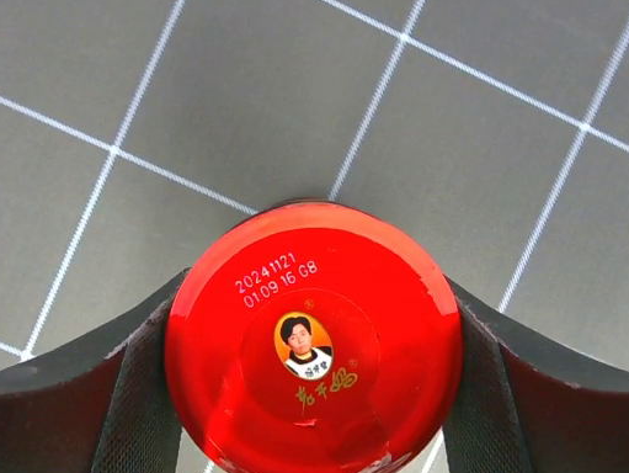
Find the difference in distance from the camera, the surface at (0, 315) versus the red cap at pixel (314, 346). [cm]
Approximately 13.0 centimeters.

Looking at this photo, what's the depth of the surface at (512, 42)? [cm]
23.5 centimeters or so.

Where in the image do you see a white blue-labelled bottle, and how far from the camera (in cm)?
No white blue-labelled bottle in view, so I can't say.

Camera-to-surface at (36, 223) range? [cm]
Estimated at 23.1 centimeters.

